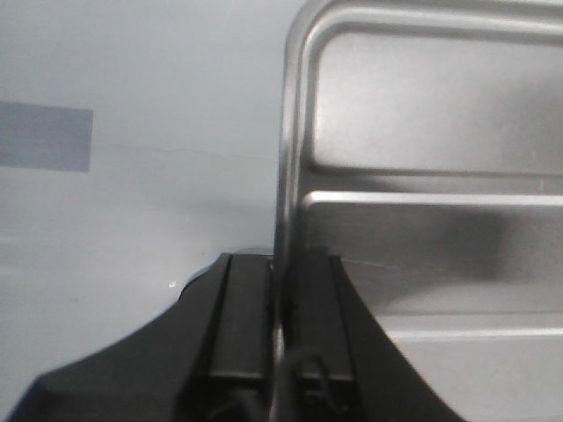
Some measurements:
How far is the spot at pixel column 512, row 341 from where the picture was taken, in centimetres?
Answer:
Maybe 14.9 centimetres.
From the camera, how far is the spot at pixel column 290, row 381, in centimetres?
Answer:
About 6.7 centimetres.
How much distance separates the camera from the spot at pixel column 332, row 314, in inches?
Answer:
Roughly 3.4 inches from the viewpoint.
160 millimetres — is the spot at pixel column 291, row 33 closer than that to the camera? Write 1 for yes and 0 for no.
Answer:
1
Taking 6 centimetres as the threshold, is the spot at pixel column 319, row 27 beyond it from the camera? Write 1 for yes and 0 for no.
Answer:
1
